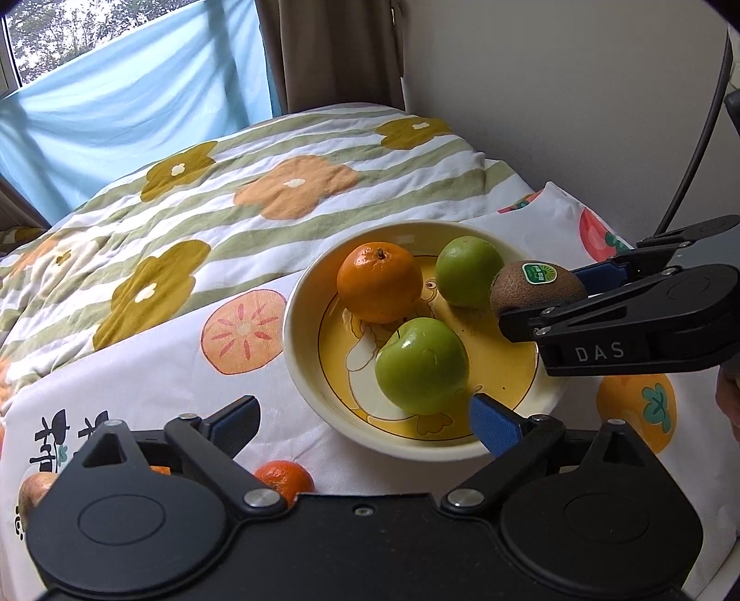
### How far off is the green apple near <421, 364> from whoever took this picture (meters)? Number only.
0.175

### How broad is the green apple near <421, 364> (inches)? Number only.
2.0

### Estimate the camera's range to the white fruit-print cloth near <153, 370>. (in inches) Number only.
10.0

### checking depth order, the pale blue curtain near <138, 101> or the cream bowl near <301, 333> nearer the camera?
cream bowl

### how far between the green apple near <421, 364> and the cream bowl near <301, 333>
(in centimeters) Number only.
9.4

